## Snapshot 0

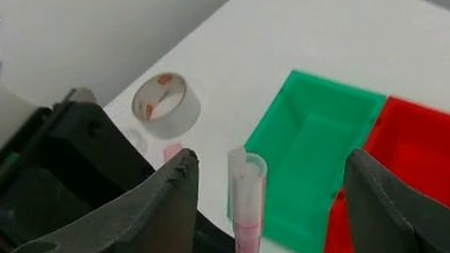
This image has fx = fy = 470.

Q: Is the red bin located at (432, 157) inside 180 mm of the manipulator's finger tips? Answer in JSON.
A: {"answer": false}
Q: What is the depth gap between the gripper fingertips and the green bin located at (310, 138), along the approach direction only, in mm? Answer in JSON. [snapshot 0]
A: {"answer_mm": 257}
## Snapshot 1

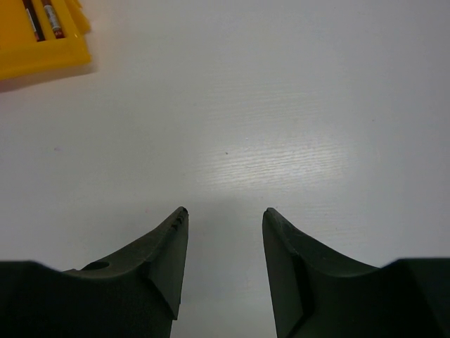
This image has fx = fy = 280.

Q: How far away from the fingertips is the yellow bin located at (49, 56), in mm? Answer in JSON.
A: {"answer_mm": 280}
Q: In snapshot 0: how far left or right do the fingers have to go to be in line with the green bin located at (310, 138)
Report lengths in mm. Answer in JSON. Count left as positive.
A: {"left_mm": -44}
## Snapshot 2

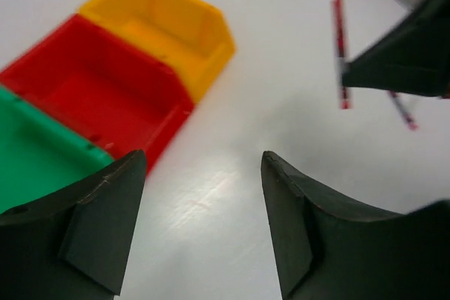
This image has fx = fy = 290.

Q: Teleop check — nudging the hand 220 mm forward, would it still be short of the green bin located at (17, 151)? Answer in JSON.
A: {"answer": false}
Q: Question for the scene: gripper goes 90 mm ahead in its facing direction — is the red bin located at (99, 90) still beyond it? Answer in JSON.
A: {"answer": true}
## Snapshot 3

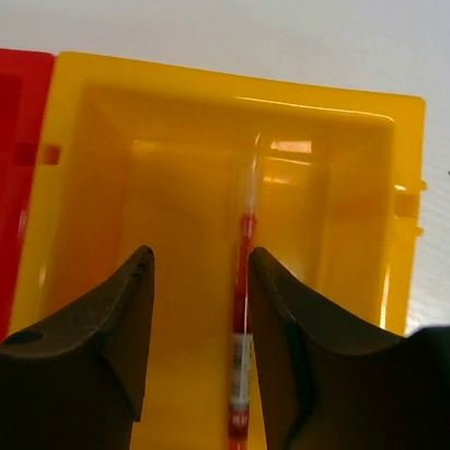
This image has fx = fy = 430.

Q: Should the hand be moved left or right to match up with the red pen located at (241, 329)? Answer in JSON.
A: {"answer": "right"}
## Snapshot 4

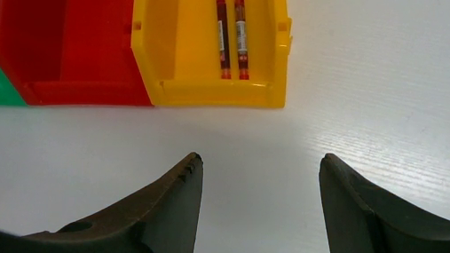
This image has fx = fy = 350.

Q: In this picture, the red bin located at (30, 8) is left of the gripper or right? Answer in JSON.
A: {"answer": "left"}
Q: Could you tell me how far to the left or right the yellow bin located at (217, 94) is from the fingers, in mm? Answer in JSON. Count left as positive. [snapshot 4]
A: {"left_mm": 38}
